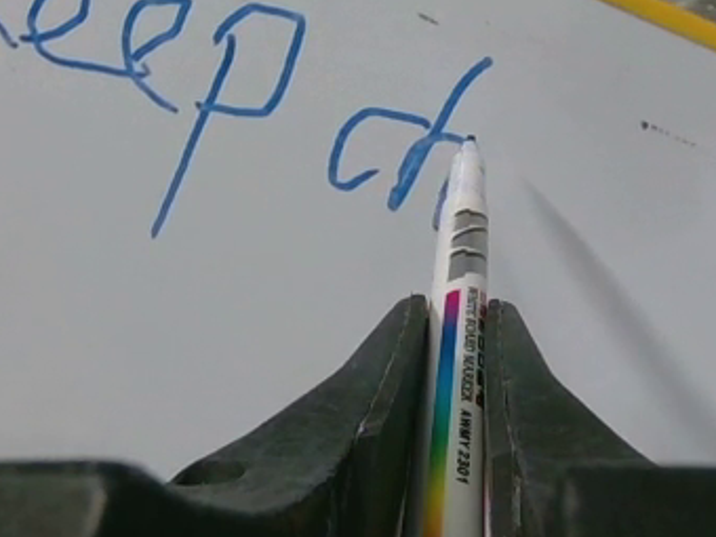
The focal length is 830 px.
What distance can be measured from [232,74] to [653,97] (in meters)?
0.119

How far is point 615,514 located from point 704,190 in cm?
19.5

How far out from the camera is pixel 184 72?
24.9 cm

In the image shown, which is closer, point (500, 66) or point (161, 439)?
point (500, 66)

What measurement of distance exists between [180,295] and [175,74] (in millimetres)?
69

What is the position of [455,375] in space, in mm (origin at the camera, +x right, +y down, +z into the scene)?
(15, 16, 123)

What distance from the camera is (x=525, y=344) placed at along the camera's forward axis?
0.125 meters

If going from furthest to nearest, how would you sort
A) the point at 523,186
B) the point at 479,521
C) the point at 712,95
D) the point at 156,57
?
1. the point at 156,57
2. the point at 523,186
3. the point at 712,95
4. the point at 479,521

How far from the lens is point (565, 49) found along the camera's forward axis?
0.210 meters

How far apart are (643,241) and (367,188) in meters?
0.079

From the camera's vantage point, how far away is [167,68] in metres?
0.250

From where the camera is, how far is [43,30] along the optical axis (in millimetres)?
260

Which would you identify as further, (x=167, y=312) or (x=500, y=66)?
(x=167, y=312)

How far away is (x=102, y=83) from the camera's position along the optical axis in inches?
10.20

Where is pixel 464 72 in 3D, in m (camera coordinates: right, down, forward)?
(0.029, -0.053, 0.221)

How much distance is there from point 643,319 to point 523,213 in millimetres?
45

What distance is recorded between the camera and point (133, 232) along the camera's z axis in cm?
27.1

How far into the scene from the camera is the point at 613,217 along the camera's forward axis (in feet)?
0.717

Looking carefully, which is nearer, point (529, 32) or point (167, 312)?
point (529, 32)

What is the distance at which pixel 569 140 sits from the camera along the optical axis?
21.6cm

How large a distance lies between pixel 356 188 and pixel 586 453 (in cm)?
16.5

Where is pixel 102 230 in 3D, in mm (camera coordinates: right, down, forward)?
(-79, -12, 275)

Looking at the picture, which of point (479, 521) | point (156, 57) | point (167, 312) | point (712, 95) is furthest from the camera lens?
point (167, 312)
